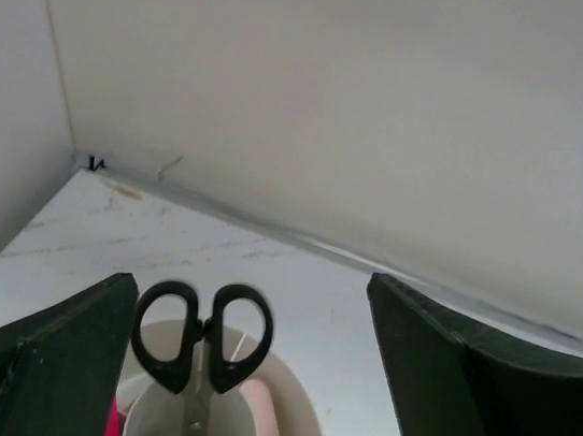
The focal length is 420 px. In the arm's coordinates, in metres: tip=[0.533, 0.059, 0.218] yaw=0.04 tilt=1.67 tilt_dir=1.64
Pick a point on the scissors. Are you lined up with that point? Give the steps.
Scissors: at (178, 375)
Spot straight below the gripper: (227, 347)
Offset right in the picture ≈ -0.018 m
Offset up in the picture ≈ -0.007 m
Picture right, in the arm's axes = (cos(yaw), sin(yaw)) = (cos(0.04), sin(0.04)) = (0.999, 0.040)
Picture up, in the arm's axes = (-sin(yaw), cos(yaw)) = (-0.040, 0.999)
Move = offset right × picture right + offset up × picture up = -0.018 × (0.999, 0.040) + (-0.007) × (-0.040, 0.999) = (-0.018, -0.008) m
Target = tip + move = (0.533, 0.059) + (-0.018, -0.008) = (0.515, 0.051) m
Distance to move = √((-0.018)² + (-0.008)²) = 0.01970 m
Lined up (within 0.02 m)? 0.01970 < 0.02, so yes
